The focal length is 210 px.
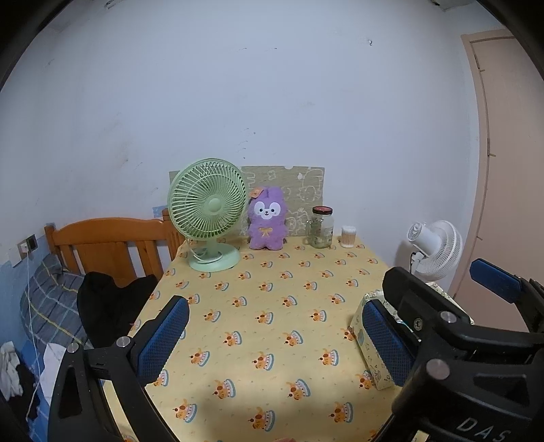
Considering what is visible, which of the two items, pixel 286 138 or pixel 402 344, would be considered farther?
pixel 286 138

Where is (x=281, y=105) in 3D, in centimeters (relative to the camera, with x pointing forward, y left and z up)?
(65.1, -2.4, 48.1)

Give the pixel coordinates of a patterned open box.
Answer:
[365,337]

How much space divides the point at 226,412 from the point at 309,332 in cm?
22.8

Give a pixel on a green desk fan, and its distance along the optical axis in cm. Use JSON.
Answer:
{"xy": [208, 217], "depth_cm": 49.9}

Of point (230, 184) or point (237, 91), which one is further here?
point (237, 91)

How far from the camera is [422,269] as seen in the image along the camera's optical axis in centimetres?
76.1

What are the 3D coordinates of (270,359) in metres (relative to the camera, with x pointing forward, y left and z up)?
(0.327, 0.008, -0.216)

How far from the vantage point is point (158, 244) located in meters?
0.793

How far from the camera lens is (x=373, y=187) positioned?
2.630 ft

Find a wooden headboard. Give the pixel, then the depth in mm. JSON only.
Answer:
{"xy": [111, 244], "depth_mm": 745}

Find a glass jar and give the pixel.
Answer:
(321, 227)

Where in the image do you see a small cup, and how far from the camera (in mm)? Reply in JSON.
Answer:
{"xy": [348, 236], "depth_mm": 735}

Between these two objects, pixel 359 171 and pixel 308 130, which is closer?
pixel 308 130

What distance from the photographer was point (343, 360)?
12.38 inches

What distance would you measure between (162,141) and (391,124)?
3.076ft

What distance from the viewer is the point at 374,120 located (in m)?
0.692

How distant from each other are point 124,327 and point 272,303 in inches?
25.91

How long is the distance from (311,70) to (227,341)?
89.8cm

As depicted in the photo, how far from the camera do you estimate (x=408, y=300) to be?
71 millimetres

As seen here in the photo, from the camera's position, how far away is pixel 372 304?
0.324 ft

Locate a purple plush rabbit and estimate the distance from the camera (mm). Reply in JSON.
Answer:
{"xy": [267, 217], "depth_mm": 707}

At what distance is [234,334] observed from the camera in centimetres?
38.1
